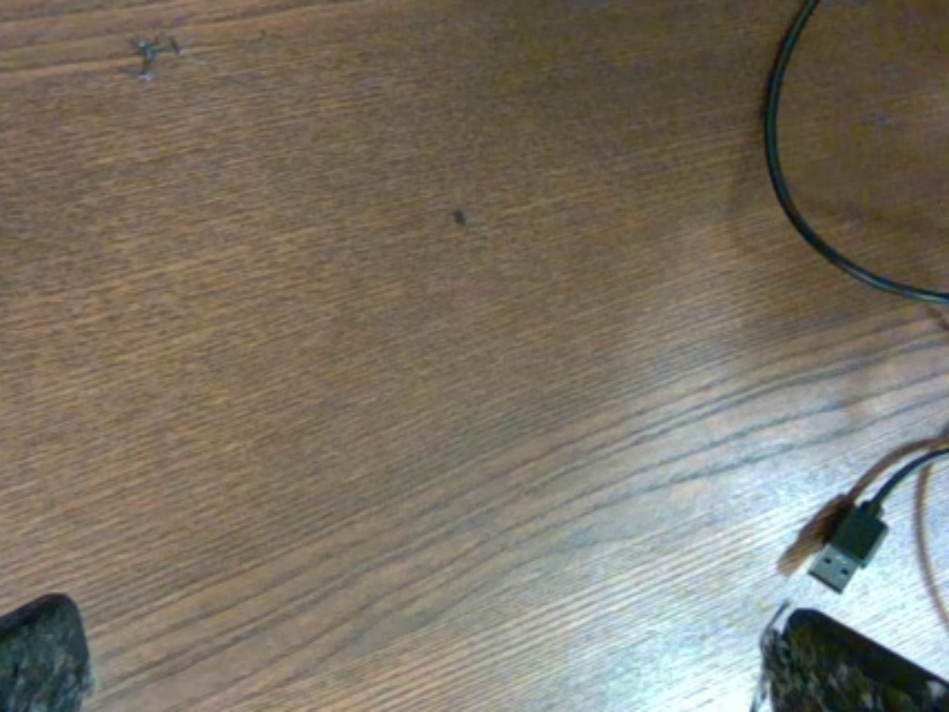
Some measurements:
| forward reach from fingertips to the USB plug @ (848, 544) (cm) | 12 |
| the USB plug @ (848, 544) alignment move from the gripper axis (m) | right: 0.14, then down: 0.08 |
